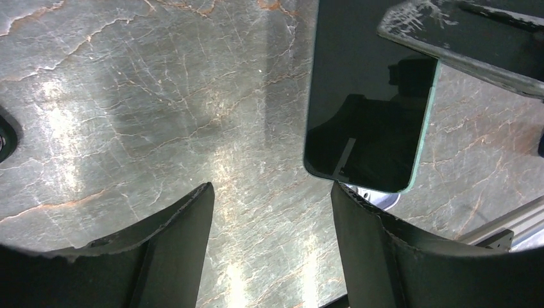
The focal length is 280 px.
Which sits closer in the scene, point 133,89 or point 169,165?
point 133,89

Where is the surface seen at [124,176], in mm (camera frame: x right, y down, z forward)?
(-97, 14, 177)

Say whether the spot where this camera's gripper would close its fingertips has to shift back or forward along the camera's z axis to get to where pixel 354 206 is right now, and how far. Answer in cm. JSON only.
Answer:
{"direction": "back", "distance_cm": 4.2}

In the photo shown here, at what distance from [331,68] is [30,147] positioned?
17.6cm

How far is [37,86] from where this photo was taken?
0.145 m

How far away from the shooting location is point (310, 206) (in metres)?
0.260

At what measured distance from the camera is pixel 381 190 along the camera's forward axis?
17.2 centimetres

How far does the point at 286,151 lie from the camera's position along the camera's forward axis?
0.756ft

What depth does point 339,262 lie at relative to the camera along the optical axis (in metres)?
0.301

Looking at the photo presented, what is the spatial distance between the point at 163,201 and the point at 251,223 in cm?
7.5

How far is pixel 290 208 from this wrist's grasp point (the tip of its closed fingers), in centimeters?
10.5

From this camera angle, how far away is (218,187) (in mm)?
210

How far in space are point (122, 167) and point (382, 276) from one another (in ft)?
0.532

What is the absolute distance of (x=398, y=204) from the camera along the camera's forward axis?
323 millimetres

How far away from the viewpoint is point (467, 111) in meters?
0.341

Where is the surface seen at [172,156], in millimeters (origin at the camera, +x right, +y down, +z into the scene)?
(-70, 2, 188)

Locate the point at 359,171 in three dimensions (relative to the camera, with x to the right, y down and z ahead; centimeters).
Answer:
(5.2, 1.0, 17.2)

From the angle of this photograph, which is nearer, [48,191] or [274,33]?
[48,191]

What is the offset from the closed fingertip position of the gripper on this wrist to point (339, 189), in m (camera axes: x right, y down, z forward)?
(0.032, -0.002, -0.015)

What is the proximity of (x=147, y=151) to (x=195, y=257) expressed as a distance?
95 mm

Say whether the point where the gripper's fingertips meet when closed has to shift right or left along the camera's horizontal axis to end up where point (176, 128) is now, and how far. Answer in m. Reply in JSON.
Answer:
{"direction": "left", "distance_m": 0.065}

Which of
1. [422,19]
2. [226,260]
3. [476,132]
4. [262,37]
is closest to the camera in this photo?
[422,19]

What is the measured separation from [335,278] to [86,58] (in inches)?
11.74

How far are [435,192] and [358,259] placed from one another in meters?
0.307

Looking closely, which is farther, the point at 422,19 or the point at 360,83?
the point at 360,83

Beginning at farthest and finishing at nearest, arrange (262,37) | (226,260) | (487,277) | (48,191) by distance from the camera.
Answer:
(226,260)
(262,37)
(48,191)
(487,277)

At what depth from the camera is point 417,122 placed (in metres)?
0.154
